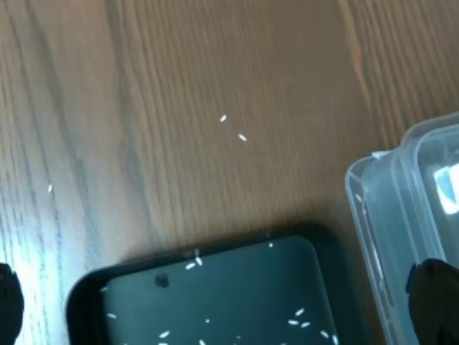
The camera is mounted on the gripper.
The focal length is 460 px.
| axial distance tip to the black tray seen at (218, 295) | 17.3 cm |
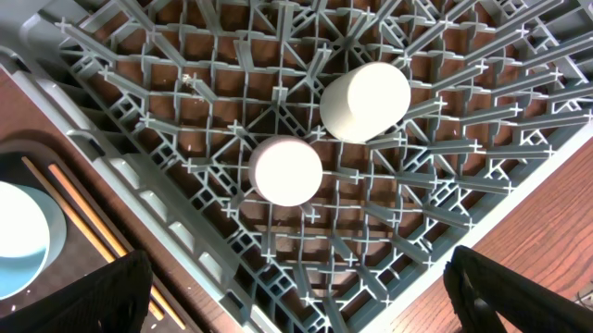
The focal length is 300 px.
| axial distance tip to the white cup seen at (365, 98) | 18.7 cm |
